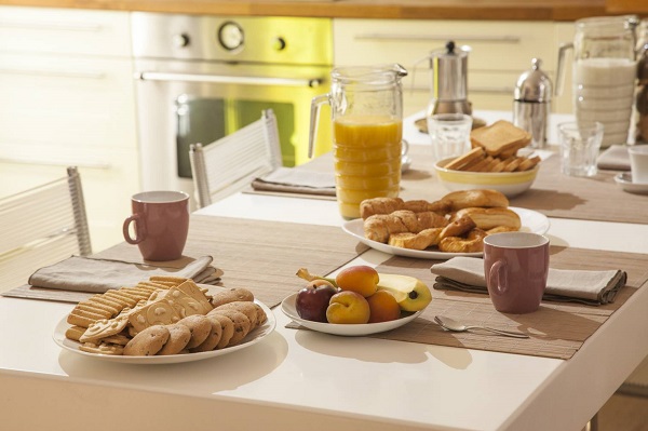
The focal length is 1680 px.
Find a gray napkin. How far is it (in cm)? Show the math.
Position in the image: (116, 273)
Endpoints: (29, 278), (221, 271)
Span in pixels = sqrt((221 - 29)^2 + (278 - 271)^2) = 192 px
Real span ≈ 25.4 cm
Distance from the camera = focal length * real span / span in pixels = 1680 * 25.4 / 192 = 222.2 cm
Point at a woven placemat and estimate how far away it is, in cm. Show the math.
Position in the image: (244, 254)
Endpoints: (8, 293), (367, 247)
Span in pixels = sqrt((367 - 8)^2 + (293 - 247)^2) = 362 px
Real span ≈ 51.2 cm
Distance from the camera = focal length * real span / span in pixels = 1680 * 51.2 / 362 = 237.6 cm
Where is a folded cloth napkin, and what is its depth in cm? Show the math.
Position in the image: (555, 282)
Endpoints: (430, 269), (622, 286)
Span in pixels = sqrt((622 - 430)^2 + (286 - 269)^2) = 193 px
Real span ≈ 24.5 cm
Distance from the camera = focal length * real span / span in pixels = 1680 * 24.5 / 193 = 213.3 cm
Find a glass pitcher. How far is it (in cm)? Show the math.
Position in the image: (364, 133)
Endpoints: (359, 216), (365, 66)
Span in pixels = sqrt((365 - 359)^2 + (216 - 66)^2) = 150 px
Real span ≈ 22.9 cm
Distance from the camera = focal length * real span / span in pixels = 1680 * 22.9 / 150 = 256.5 cm
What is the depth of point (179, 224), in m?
2.304
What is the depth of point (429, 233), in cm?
231.3
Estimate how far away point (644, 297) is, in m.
2.158
